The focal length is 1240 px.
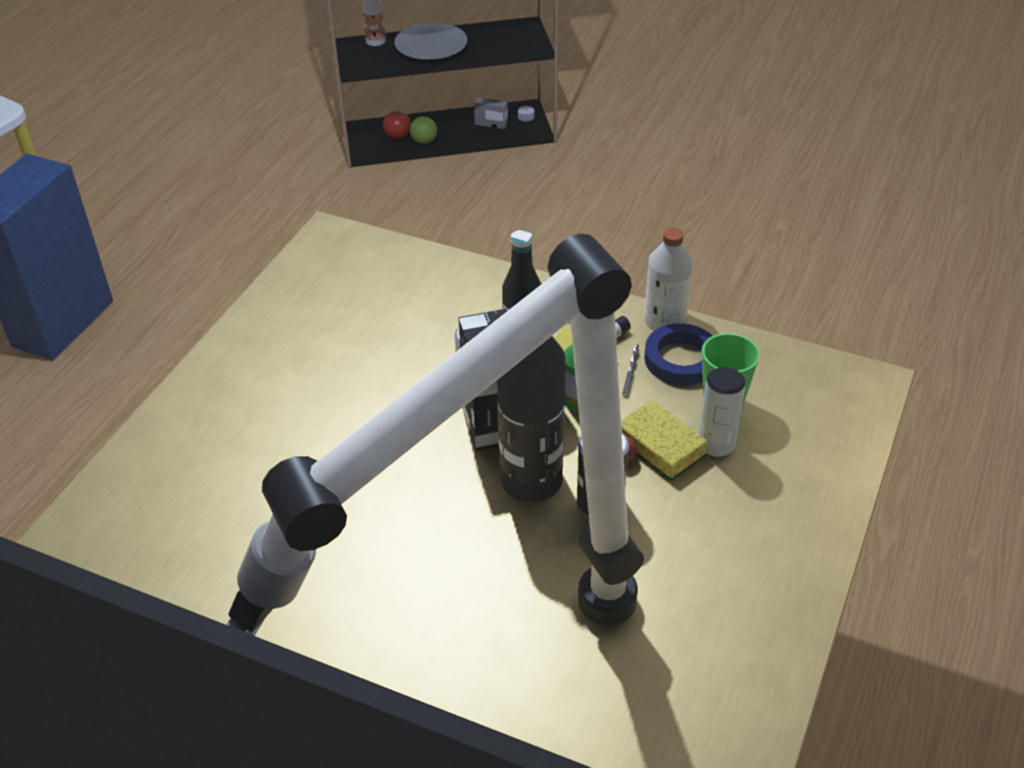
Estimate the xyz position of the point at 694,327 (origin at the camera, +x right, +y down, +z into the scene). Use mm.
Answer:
(283, -88, 1926)

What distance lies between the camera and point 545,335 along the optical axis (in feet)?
3.783

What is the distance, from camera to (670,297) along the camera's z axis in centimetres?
190.0

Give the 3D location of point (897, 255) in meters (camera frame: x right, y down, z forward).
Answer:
(0.947, -0.316, 3.049)

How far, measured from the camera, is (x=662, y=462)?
5.660 feet

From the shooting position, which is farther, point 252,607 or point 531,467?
point 531,467

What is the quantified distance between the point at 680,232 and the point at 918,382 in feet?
3.637

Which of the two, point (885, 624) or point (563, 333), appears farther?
point (885, 624)

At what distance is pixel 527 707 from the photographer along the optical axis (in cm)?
148.4

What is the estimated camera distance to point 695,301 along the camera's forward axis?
2.938m

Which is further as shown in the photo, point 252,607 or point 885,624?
point 885,624

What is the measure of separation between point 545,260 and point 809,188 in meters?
0.754

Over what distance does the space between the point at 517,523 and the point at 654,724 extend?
0.345 m

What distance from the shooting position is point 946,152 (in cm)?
336.1

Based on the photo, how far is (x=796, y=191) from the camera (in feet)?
10.643

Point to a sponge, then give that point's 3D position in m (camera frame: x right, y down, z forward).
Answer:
(663,440), at (0.213, 0.079, 1.744)

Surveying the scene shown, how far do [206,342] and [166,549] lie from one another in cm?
41.0

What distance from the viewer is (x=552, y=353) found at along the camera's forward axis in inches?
61.05
